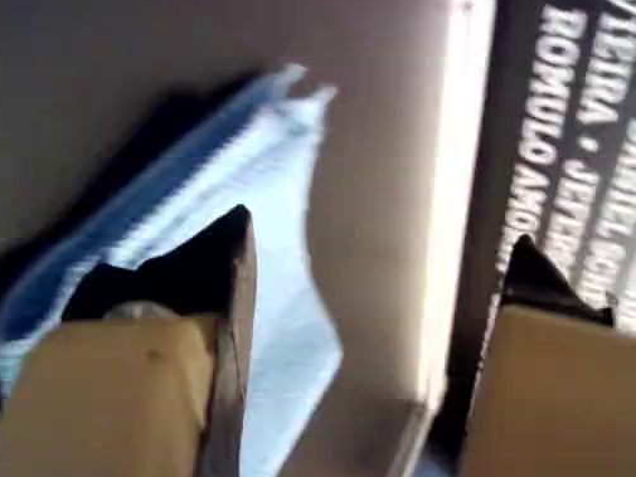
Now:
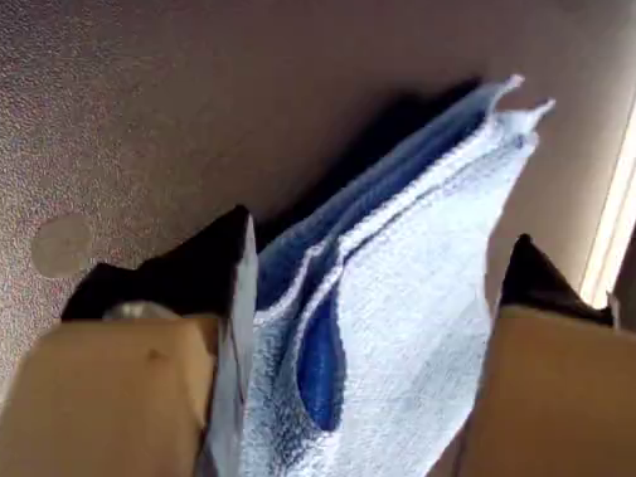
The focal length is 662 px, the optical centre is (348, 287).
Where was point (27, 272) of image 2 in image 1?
out of view
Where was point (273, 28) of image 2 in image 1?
out of view
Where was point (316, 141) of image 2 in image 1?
[75, 148]
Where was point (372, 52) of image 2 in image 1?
[123, 50]
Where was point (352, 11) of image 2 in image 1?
[88, 9]
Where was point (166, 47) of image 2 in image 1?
out of view
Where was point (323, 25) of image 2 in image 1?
[54, 26]
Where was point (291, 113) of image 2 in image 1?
[36, 122]
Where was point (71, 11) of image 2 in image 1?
out of view
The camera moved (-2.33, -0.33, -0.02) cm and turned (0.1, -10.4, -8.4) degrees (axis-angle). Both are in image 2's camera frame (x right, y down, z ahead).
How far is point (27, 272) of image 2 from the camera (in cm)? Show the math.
Same point in image 1: out of view, so can't triangulate
Estimated depth ≈ 13.0 cm
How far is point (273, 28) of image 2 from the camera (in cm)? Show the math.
Same point in image 1: out of view, so can't triangulate
Estimated depth ≈ 14.6 cm
